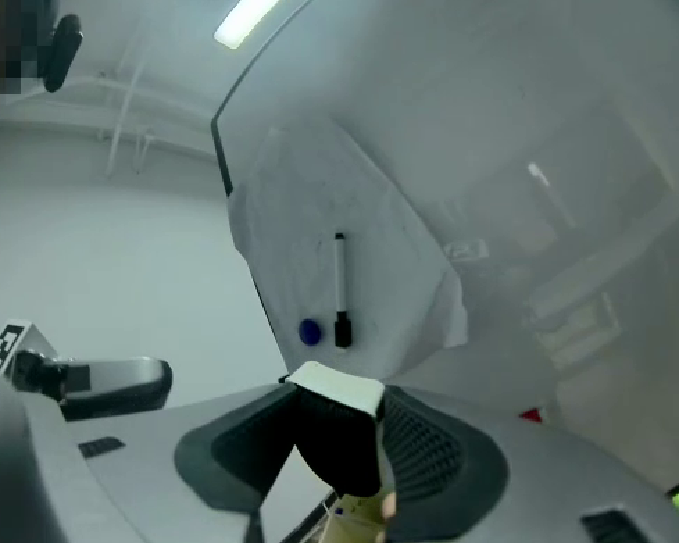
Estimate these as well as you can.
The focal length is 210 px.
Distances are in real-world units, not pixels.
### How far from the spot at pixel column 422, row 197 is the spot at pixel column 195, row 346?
149.1 cm.

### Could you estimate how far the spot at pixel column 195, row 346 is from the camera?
113.7 cm.

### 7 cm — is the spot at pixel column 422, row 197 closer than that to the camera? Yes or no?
No.

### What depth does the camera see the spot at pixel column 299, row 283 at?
23.4 cm.

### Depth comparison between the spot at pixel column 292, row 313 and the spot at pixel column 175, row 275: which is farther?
The spot at pixel column 175, row 275.

